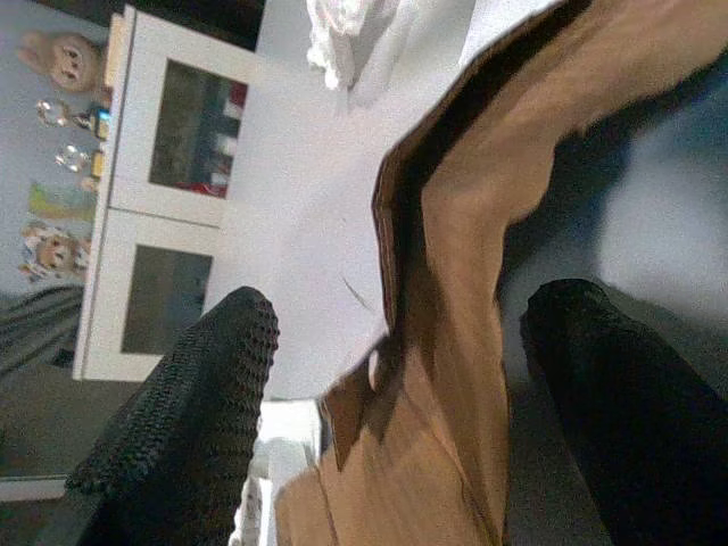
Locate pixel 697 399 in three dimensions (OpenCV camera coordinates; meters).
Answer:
(0.044, 0.017, 0.061)

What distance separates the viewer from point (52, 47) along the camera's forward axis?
100.8 centimetres

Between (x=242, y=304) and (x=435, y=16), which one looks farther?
(x=435, y=16)

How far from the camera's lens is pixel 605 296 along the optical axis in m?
0.087

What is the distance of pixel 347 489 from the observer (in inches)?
6.18

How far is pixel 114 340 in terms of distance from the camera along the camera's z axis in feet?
3.107

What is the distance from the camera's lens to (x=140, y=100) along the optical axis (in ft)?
2.862

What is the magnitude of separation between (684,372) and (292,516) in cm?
14.8

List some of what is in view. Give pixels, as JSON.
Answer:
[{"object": "brown paper", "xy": [478, 228]}]

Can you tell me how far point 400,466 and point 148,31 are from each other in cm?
97.0

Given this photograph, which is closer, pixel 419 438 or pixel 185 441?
pixel 185 441

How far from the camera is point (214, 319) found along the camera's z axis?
0.275 feet

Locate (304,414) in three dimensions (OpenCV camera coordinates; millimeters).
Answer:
(-33, 75, 238)

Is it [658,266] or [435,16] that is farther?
[435,16]

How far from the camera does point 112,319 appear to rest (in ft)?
3.076

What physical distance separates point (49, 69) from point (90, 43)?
0.107m

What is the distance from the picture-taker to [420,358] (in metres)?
0.135

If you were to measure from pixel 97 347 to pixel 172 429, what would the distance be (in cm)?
103.6
